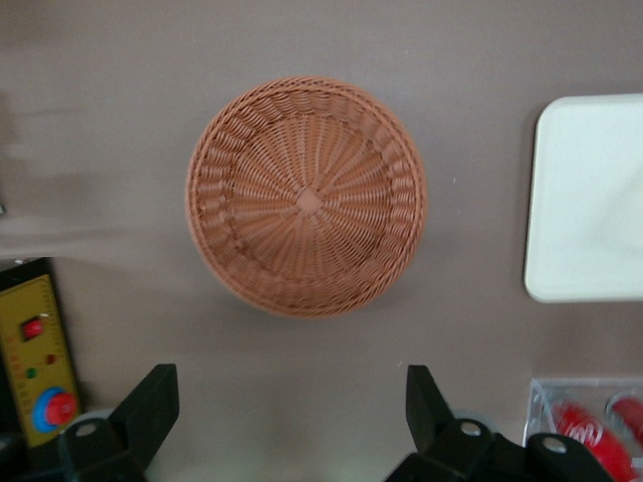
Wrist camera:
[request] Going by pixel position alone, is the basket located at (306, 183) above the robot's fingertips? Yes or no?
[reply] Yes
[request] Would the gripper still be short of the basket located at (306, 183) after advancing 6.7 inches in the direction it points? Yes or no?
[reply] Yes
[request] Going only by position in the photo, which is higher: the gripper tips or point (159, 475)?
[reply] The gripper tips
